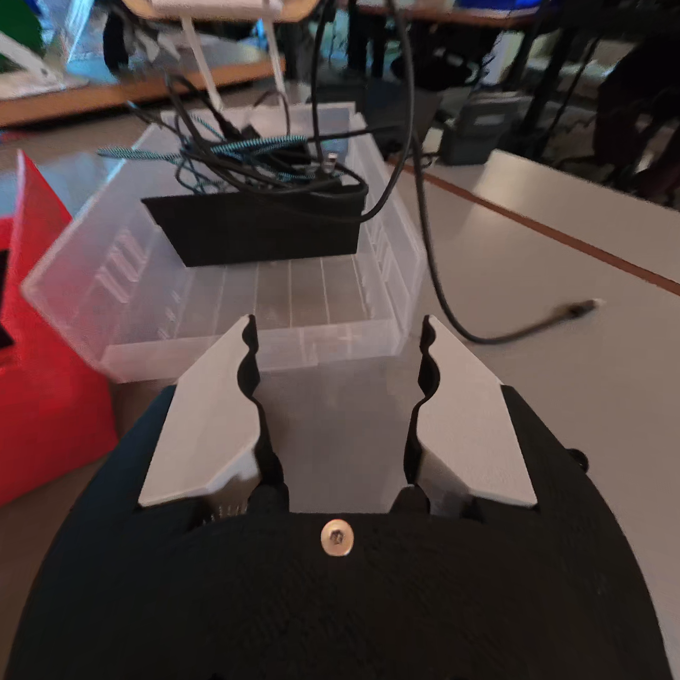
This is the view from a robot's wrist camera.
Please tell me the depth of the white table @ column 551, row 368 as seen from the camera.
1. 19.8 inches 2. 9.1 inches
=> 2. 9.1 inches
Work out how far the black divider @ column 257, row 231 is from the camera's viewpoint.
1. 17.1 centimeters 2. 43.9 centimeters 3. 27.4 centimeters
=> 3. 27.4 centimeters
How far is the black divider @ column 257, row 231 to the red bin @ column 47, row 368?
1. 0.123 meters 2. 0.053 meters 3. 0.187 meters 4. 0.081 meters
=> 3. 0.187 meters
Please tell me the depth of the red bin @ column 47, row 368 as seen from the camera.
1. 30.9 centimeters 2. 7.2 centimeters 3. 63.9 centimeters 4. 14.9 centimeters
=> 4. 14.9 centimeters
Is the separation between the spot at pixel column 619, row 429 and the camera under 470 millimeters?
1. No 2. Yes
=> 2. Yes
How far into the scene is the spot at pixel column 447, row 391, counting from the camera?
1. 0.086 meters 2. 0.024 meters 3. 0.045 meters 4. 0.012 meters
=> 1. 0.086 meters
